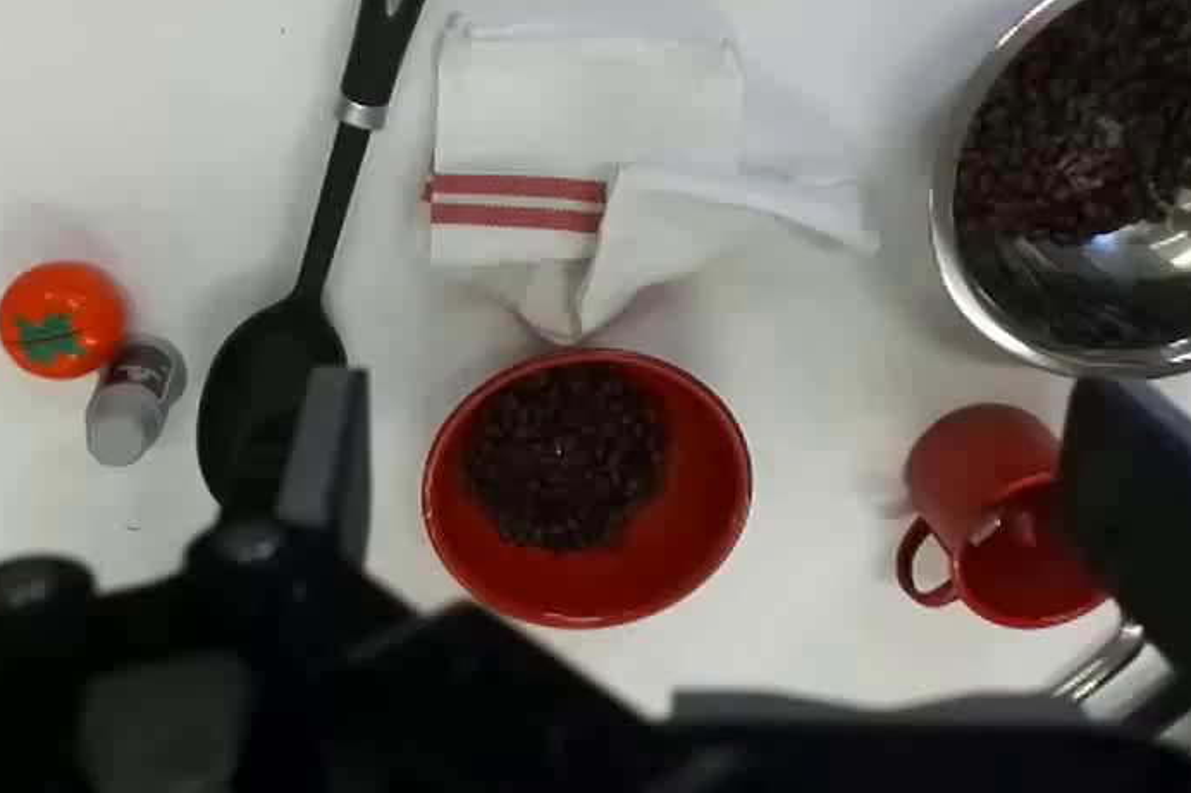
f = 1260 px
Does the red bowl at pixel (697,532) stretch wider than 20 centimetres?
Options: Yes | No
No
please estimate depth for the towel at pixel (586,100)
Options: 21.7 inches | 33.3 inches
21.7 inches
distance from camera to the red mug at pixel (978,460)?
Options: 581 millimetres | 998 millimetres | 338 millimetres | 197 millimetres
581 millimetres
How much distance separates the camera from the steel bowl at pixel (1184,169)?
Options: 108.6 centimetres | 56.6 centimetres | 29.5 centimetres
56.6 centimetres
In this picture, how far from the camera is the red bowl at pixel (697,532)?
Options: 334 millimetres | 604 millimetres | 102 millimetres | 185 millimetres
604 millimetres
